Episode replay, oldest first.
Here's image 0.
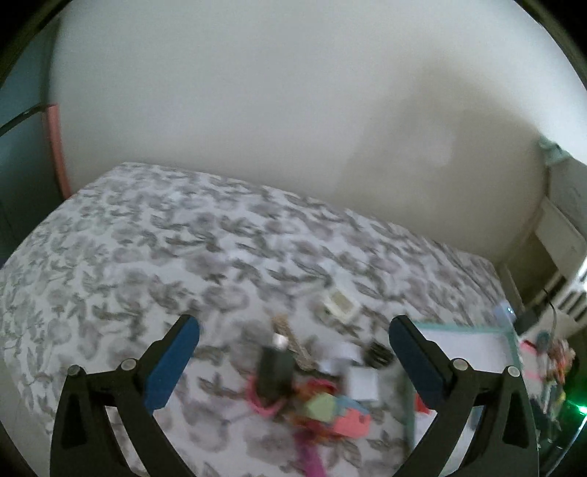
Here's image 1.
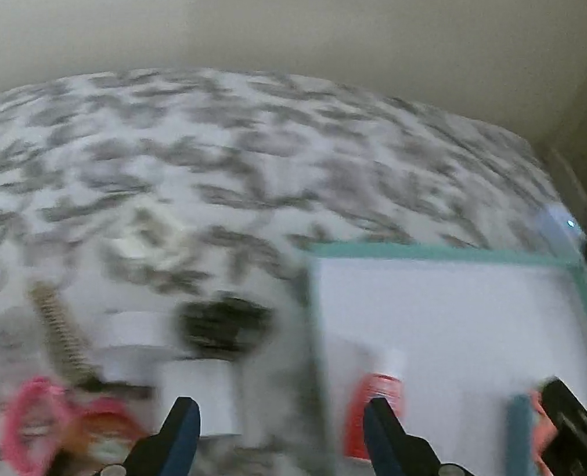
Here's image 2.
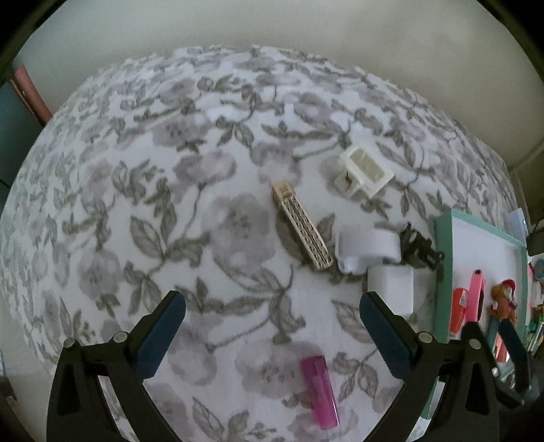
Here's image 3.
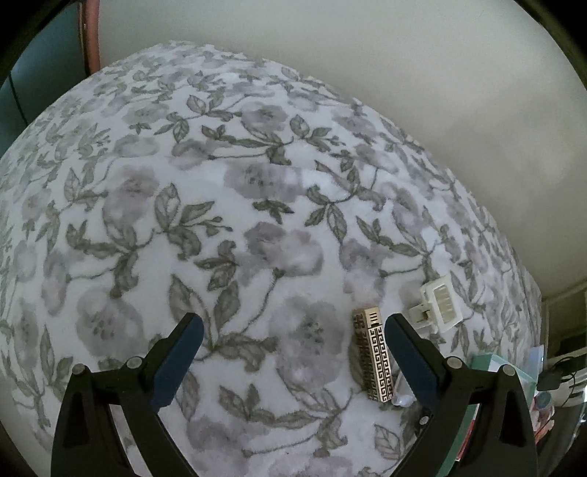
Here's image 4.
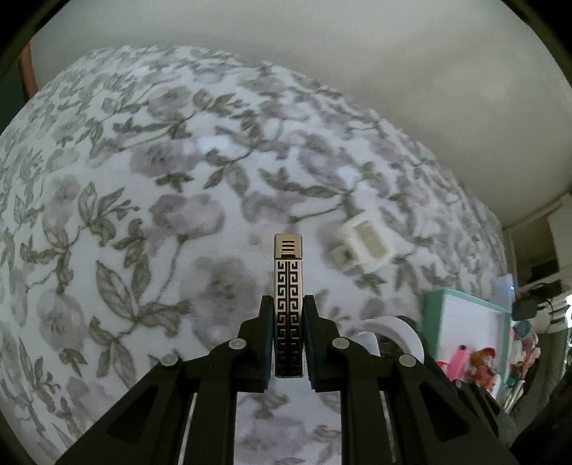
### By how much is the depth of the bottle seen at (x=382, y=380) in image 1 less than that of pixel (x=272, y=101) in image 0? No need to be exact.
25 centimeters

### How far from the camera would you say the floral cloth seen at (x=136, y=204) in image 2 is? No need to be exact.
19 centimeters

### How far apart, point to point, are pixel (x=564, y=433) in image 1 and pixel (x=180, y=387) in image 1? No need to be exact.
19 centimeters

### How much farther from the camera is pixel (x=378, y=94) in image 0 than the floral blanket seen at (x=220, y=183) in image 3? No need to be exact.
18 centimeters

